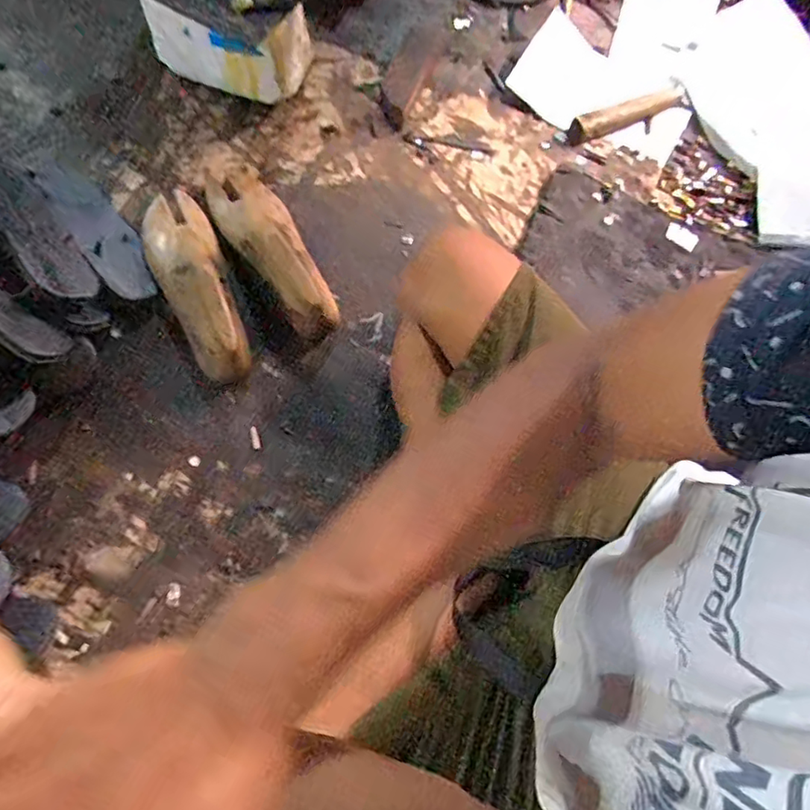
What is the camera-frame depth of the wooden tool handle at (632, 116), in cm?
76.1
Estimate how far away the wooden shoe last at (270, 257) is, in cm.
67.9
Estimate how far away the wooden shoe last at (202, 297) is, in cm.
65.2
